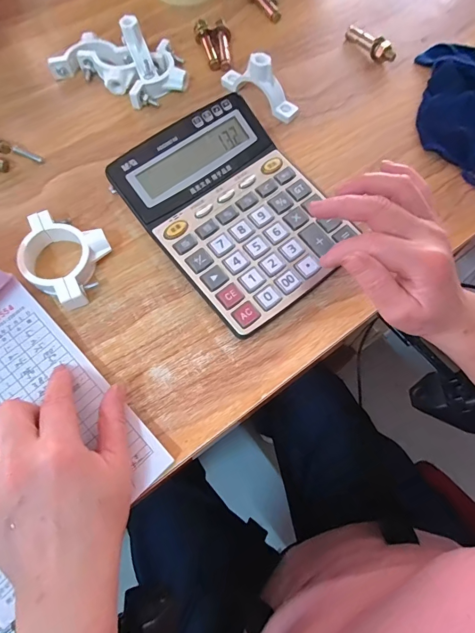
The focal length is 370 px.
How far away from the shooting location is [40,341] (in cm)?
27.8

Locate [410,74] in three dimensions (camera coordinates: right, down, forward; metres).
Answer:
(0.187, -0.263, 0.402)

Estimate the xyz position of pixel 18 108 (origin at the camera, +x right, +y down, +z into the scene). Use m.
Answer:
(-0.227, -0.216, 0.383)

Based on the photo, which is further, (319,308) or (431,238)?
(319,308)

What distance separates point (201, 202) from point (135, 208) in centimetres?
5.4

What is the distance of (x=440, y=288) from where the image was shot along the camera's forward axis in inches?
9.06

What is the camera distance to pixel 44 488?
0.656ft

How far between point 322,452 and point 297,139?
0.393 metres

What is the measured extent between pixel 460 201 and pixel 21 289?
15.14 inches

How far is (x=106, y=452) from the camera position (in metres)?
0.229

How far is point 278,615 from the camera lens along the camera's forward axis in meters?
0.312

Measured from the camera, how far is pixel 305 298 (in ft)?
0.980

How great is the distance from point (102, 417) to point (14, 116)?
0.333 m

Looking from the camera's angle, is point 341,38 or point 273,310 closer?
point 273,310

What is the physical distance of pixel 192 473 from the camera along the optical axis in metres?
0.536

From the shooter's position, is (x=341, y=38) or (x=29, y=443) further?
(x=341, y=38)

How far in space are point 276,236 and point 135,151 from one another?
133 mm

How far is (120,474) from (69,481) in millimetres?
31

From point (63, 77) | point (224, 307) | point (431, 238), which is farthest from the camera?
point (63, 77)

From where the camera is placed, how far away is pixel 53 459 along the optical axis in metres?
0.203

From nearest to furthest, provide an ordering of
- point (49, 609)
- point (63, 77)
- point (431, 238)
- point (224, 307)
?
1. point (49, 609)
2. point (431, 238)
3. point (224, 307)
4. point (63, 77)

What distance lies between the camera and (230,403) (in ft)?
0.878

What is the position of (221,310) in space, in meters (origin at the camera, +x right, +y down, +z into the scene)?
(-0.012, -0.005, 0.280)
